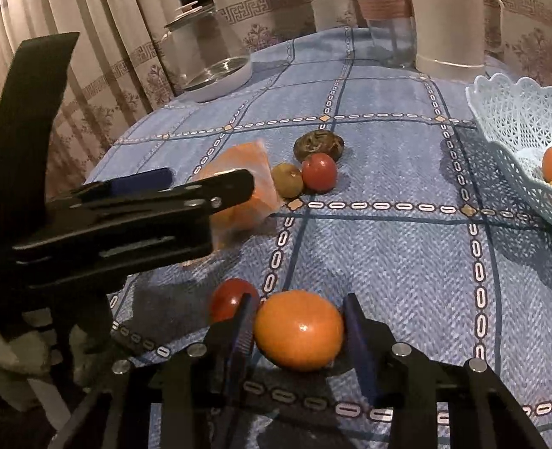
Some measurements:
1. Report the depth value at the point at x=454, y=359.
3.6 in
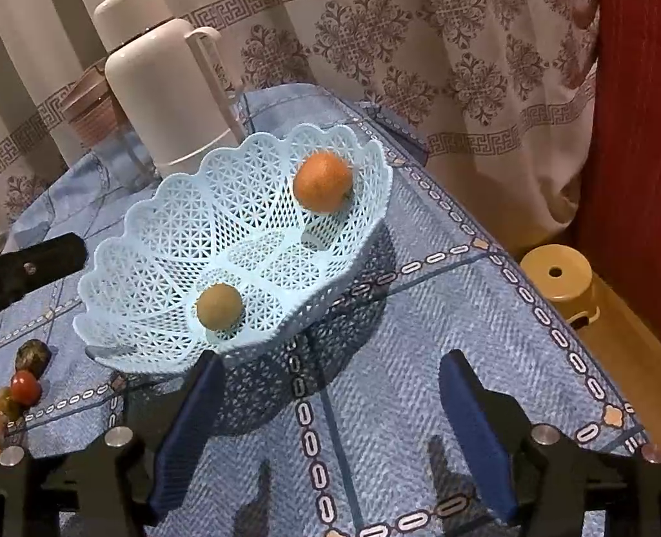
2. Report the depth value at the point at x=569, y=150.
30.7 in
